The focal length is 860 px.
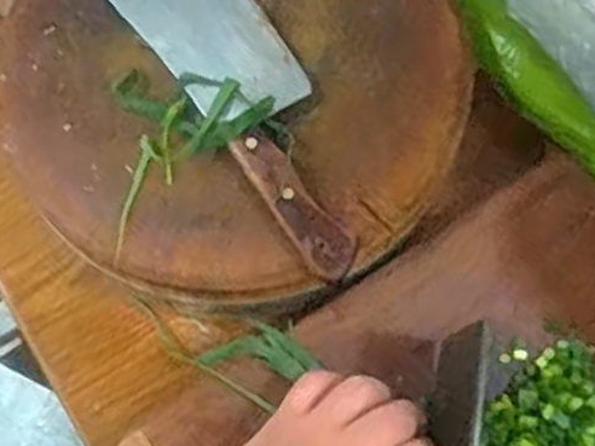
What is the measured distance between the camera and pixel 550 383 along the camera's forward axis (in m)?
0.512

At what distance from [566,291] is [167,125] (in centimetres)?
26.8

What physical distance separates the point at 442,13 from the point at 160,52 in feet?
0.607

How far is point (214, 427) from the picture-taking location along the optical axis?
1.698 ft

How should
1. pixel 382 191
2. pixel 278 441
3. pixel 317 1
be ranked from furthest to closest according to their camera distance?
pixel 317 1 → pixel 382 191 → pixel 278 441

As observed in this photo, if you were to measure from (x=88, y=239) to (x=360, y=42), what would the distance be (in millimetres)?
214

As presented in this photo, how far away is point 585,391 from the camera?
511 mm

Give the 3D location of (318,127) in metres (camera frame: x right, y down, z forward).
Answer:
(0.013, -0.059, 0.533)

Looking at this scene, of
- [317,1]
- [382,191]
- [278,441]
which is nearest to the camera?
[278,441]

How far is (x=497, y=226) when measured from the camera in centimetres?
55.1

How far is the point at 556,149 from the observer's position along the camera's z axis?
0.605 meters

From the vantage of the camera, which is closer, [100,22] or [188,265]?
[188,265]

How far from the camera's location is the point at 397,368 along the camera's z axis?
530 millimetres

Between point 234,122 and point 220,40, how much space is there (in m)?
0.061

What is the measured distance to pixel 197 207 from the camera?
0.510 metres

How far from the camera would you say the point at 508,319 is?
21.06 inches

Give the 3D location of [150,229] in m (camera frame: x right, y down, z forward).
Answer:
(-0.088, 0.004, 0.512)

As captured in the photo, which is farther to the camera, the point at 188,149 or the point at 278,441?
the point at 188,149

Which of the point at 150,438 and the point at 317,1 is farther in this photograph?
the point at 317,1

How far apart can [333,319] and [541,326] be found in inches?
5.01

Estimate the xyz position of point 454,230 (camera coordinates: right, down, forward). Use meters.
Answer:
(0.100, 0.005, 0.555)

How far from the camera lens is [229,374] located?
1.727ft

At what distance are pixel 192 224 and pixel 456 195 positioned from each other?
198 millimetres
